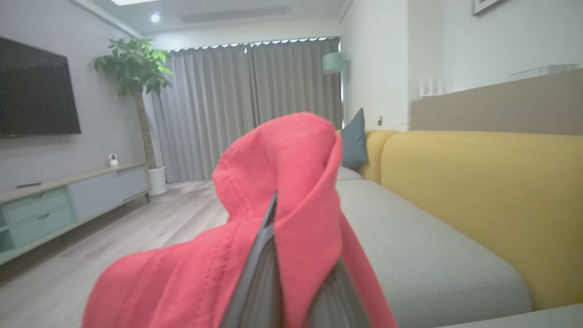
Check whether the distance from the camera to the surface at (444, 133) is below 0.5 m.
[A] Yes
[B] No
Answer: B
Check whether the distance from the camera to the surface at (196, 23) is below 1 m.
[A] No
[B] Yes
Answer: A
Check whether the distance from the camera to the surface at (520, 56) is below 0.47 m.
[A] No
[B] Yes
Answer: A
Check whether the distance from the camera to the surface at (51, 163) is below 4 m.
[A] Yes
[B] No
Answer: A
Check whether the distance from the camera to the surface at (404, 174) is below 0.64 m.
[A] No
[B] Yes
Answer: A
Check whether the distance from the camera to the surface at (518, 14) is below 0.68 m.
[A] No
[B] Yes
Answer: A
